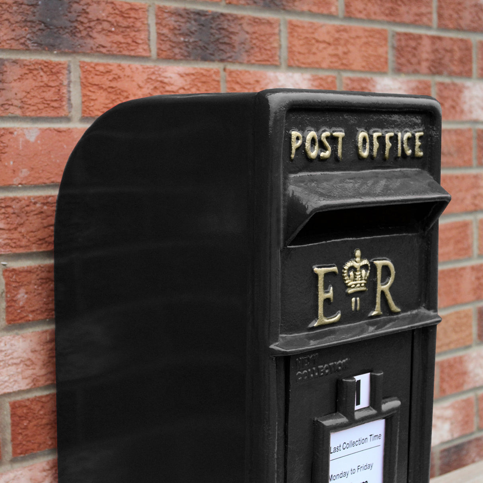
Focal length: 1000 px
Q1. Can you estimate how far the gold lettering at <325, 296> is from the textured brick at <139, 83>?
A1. 0.424 meters.

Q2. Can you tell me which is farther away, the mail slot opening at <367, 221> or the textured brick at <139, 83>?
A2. The textured brick.

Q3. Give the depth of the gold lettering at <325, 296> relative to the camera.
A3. 0.937 meters.

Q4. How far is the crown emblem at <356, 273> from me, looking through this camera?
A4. 0.962 meters.

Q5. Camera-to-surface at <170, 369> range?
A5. 0.984 meters.

